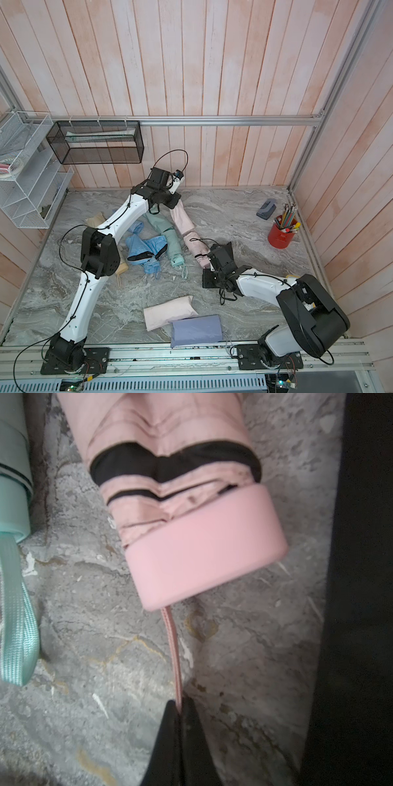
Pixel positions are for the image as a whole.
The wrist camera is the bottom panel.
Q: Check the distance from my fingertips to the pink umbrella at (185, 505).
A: 7.9 centimetres
